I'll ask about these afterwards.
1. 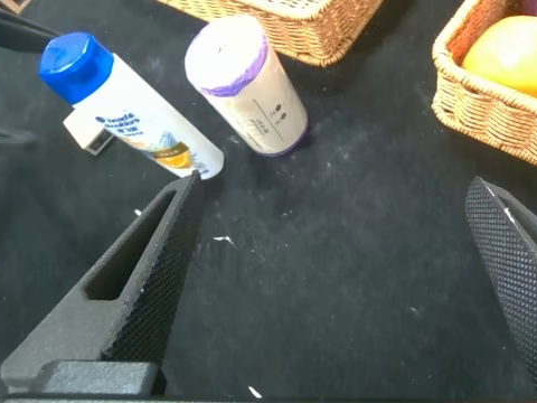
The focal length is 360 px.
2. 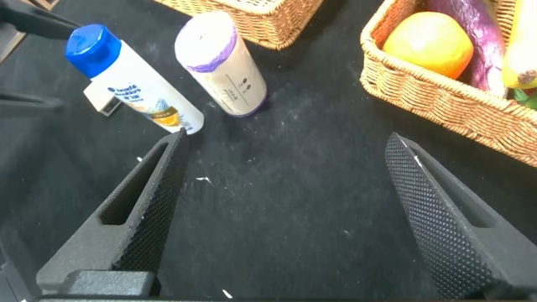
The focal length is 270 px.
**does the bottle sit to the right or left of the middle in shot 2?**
left

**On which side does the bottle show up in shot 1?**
left

